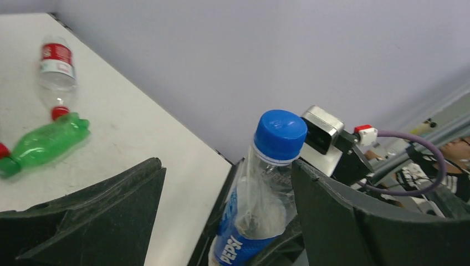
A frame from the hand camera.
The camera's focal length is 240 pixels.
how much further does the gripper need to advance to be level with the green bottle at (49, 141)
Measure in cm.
17.1
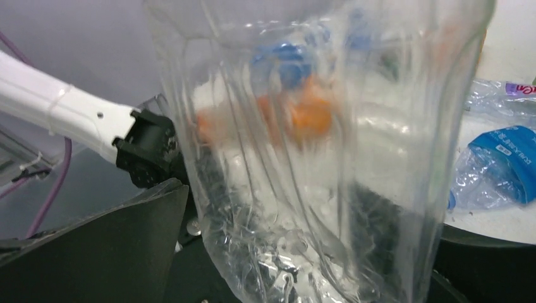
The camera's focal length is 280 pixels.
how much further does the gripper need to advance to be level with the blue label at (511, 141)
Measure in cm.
13.5
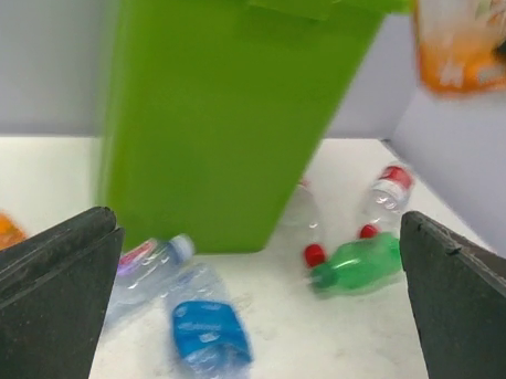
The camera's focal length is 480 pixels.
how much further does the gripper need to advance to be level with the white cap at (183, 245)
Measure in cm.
20.0
